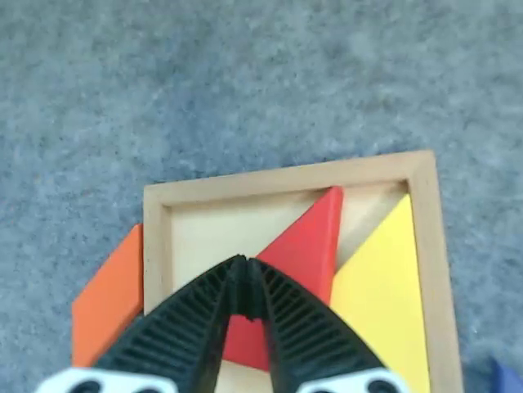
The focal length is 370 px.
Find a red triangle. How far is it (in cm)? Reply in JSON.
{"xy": [302, 251], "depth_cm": 13.9}
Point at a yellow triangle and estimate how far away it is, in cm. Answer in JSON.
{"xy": [377, 296], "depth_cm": 13.5}
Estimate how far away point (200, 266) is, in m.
0.16
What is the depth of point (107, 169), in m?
0.18
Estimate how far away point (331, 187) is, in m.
0.14
